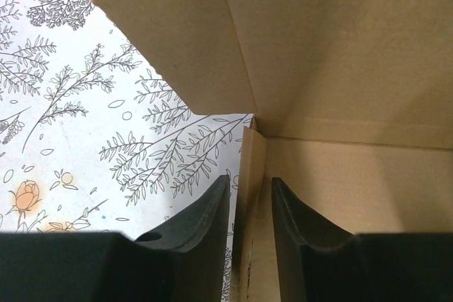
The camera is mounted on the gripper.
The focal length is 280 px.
what depth is the box at [378, 76] at
Answer:
Somewhere near 89 mm.
Left or right: where is the box at [378, 76] relative to the jaws?
Answer:
Right!
